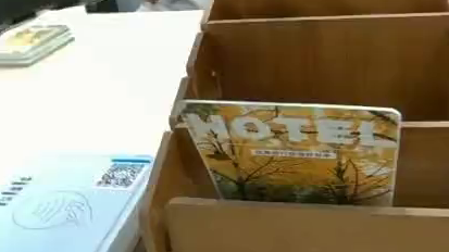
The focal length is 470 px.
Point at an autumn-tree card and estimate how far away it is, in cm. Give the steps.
Pixel: (303, 153)
Edges: (198, 149), (396, 156)
Size in the image = √((396 - 198)² + (156 - 149)²) = 198 px
True size ≈ 5.2 cm
Distance from the camera = focal length · true size / size in the image = 470 · 5.2 / 198 = 12.3 cm
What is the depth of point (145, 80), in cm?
42.5
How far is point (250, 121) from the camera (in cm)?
11.3
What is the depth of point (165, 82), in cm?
41.7
